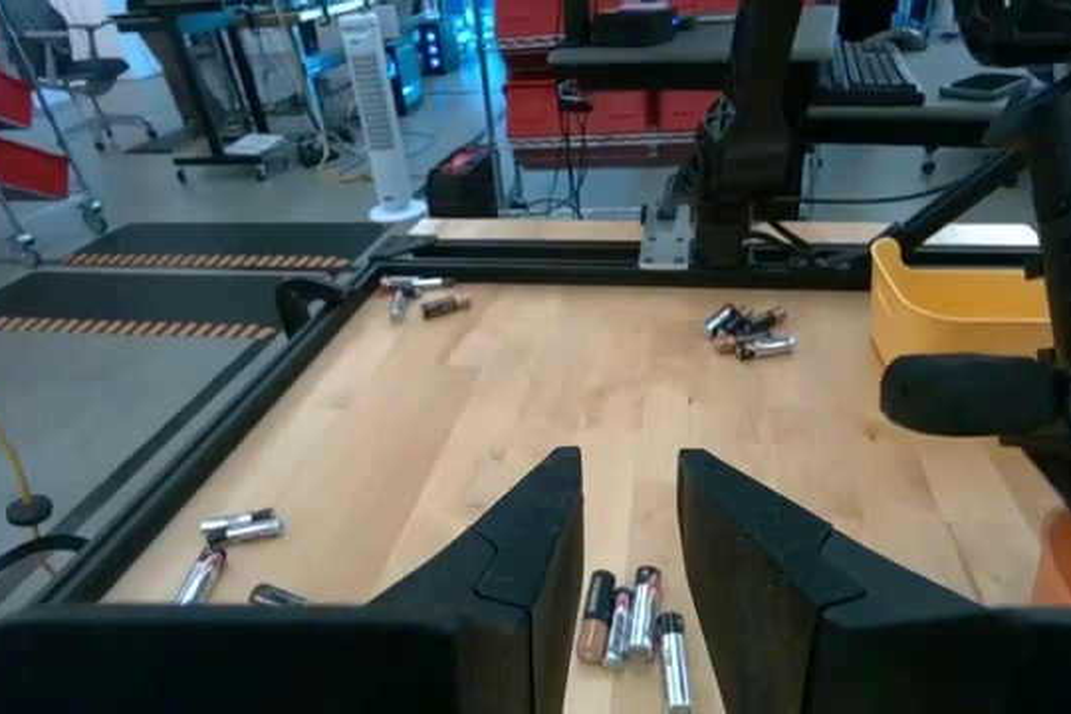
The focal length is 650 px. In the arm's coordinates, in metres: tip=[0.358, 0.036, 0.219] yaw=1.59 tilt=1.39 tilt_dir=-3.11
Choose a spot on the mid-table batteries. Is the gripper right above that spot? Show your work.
Mid-table batteries: at (621, 615)
Where the gripper would land: below the image
Error right in the image ≈ -0.005 m
Error up in the image ≈ 0.138 m
Image right, in the arm's axes = (cos(yaw), sin(yaw)) = (cos(1.59), sin(1.59)) = (-0.019, 1.000)
Image up, in the arm's axes = (-sin(yaw), cos(yaw)) = (-1.000, -0.019)
Move = error right × image right + error up × image up = -0.005 × (-0.019, 1.000) + 0.138 × (-1.000, -0.019) = (-0.138, -0.008) m
New position = tip + move = (0.358, 0.036) + (-0.138, -0.008) = (0.220, 0.028) m
Distance to move = √((-0.138)² + (-0.008)²) = 0.138 m
Lined up (within 0.02 m)? 0.138 ≥ 0.02, so no
